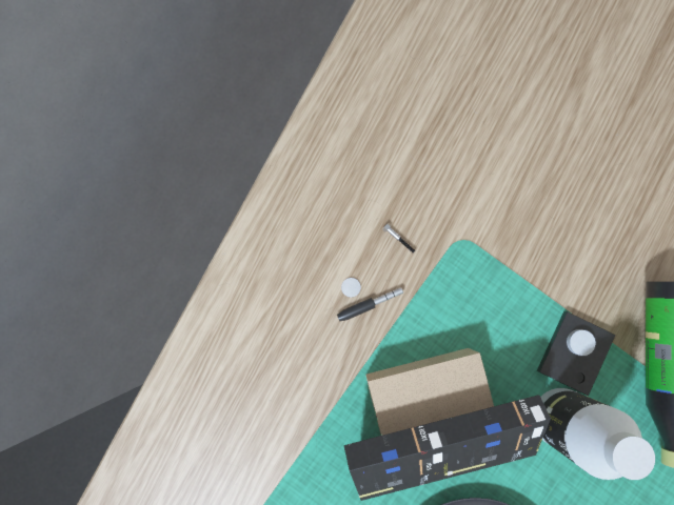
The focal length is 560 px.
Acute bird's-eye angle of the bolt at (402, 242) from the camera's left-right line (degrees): 42
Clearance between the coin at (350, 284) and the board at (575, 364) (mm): 182
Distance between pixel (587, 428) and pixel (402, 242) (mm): 219
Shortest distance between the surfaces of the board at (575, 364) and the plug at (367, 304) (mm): 145
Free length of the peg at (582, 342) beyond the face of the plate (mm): 8
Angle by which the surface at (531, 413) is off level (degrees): 36
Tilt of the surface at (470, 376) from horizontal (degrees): 0
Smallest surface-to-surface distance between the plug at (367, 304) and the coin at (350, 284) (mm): 7
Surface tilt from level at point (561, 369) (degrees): 0
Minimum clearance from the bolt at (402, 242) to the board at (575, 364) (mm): 151
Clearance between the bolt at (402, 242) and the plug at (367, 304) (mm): 34
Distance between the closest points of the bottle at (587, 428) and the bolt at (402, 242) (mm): 179
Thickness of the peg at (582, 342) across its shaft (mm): 23
